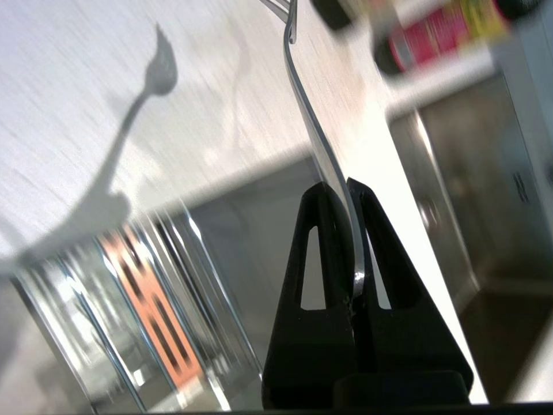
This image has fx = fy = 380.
So how far away from us is the surface at x=385, y=161 in this picture (cm)? Roughly is fine. Just the number.
49
Report the point-to-point distance between the surface at x=484, y=53 and the surface at x=56, y=193. (in cm) Roughly is fine. Just the number.
76
Do you think the surface at x=2, y=65 or the surface at x=189, y=24 is closer to the camera?
surface at x=2, y=65
The white countertop located at x=30, y=115 is how far from the surface at x=189, y=24 (cm)? Roughly is fine. Just the number.
17
What distance is the surface at x=484, y=53 from the camera at (cm)? Roughly is fine. Just the number.
70
How far does the camera sit from the white countertop located at x=30, y=115 (cm)? Roughly is fine. Just the number.
29
Judge whether the surface at x=56, y=193 lies more than 14 cm away from the camera.
yes
